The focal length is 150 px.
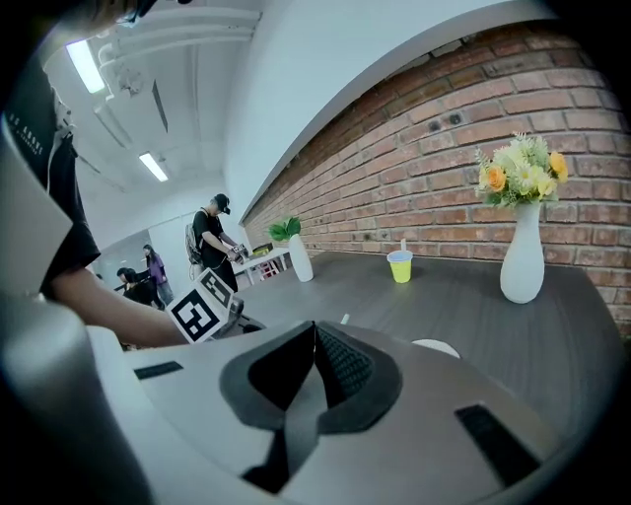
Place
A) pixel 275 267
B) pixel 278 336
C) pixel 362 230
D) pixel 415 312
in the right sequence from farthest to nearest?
1. pixel 275 267
2. pixel 362 230
3. pixel 415 312
4. pixel 278 336

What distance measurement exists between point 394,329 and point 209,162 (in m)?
4.467

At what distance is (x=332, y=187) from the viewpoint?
0.787 metres

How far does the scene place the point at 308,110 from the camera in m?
0.528

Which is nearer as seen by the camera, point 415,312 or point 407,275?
point 415,312

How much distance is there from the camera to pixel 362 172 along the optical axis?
0.605 m

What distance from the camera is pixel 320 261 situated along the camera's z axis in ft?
2.767

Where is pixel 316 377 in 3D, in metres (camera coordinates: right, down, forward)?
(0.002, 0.227, 0.215)

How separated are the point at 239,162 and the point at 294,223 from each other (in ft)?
6.120

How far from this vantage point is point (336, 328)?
0.296 ft

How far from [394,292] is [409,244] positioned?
0.266m

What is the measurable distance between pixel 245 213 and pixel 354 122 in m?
2.550

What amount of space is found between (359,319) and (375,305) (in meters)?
0.062

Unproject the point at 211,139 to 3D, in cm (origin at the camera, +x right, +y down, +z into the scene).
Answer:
(-208.8, -219.3, 221.5)

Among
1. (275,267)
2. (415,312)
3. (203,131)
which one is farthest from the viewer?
(203,131)

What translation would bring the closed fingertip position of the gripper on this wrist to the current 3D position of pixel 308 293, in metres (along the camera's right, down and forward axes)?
(-0.021, 0.110, 0.425)

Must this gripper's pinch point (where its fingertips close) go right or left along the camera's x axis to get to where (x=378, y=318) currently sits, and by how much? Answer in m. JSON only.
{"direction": "right", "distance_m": 0.152}

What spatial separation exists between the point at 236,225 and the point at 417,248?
162.10 inches

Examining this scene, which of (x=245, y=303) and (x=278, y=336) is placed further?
(x=245, y=303)

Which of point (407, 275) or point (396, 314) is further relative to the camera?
point (407, 275)

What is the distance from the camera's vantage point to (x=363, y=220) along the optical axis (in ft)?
2.300

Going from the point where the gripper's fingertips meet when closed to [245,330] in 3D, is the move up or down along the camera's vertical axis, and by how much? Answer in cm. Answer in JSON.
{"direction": "down", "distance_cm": 8.4}

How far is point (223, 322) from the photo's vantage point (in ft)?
0.494

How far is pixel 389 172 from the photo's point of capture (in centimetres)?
50.5

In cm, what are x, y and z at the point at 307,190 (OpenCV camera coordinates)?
(-6.0, -40.3, 99.1)

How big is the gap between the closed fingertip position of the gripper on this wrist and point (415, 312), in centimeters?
30.6

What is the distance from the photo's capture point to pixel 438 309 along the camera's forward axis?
0.861 feet
